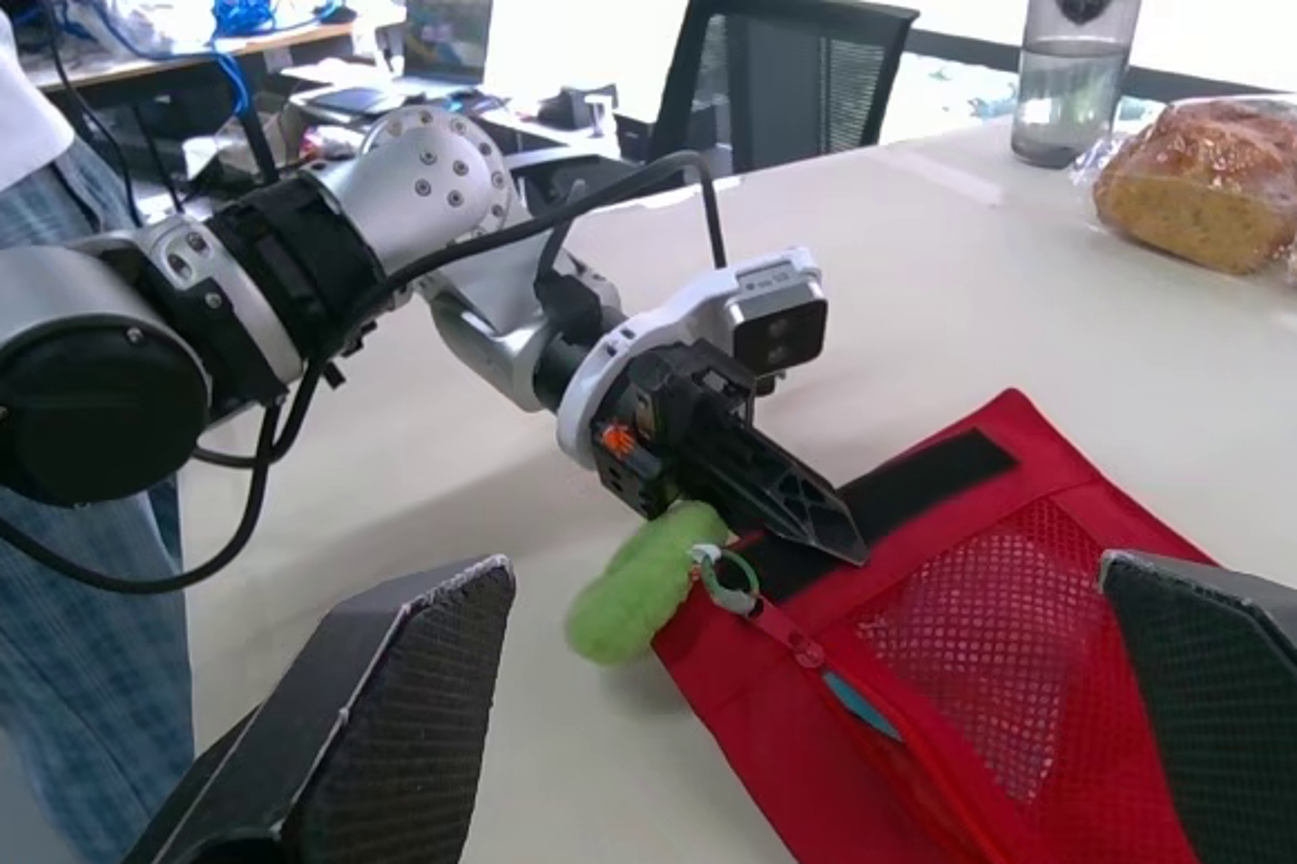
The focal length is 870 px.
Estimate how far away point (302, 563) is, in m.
0.375
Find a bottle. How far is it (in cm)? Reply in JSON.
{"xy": [1074, 39], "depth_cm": 64.1}
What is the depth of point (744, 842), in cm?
25.3
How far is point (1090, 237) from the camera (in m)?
0.578
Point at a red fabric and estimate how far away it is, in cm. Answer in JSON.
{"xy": [1001, 853], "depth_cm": 22.2}
